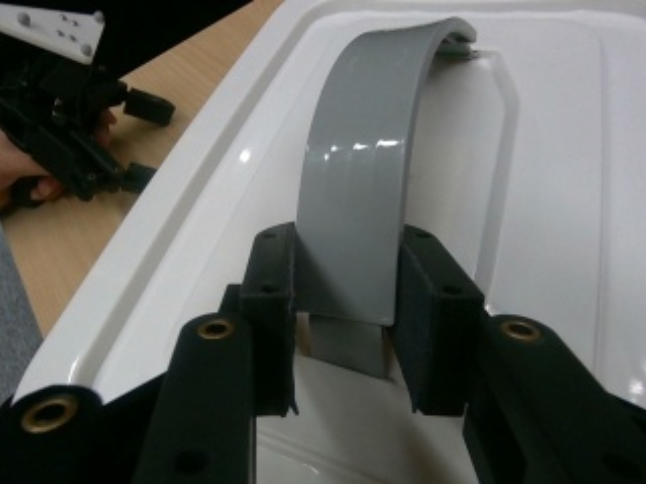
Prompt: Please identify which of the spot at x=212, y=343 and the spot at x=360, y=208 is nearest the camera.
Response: spot at x=212, y=343

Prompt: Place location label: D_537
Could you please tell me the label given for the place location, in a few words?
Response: D_537

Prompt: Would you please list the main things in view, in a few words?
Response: Grey curved strip, black gripper jaws, white surface, another black device, part of a hand, wooden surface

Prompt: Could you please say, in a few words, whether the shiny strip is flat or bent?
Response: Bent into a curve

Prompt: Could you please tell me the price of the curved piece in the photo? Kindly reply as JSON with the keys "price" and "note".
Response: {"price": null, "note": "The price can't be told from the photo."}

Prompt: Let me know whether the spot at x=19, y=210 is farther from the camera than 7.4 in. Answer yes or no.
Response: yes

